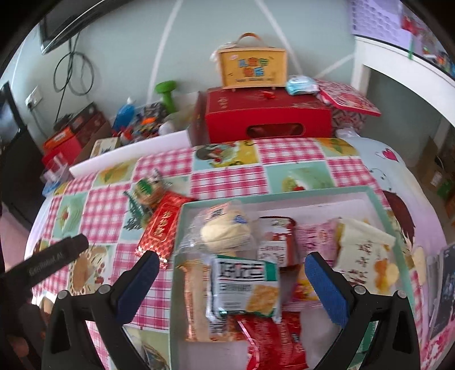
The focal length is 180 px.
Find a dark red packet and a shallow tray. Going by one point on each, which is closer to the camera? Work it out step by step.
Dark red packet: pixel (275, 239), depth ≈ 19.2 cm
Shallow tray: pixel (342, 203), depth ≈ 23.3 cm
Depths: 19.2 < 23.3
Closer: dark red packet
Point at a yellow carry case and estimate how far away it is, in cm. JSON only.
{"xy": [252, 68], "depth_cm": 40.8}
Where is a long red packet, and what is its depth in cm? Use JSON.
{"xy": [160, 228], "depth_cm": 24.0}
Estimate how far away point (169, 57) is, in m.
0.423
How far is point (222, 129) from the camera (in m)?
0.396
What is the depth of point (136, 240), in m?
0.242
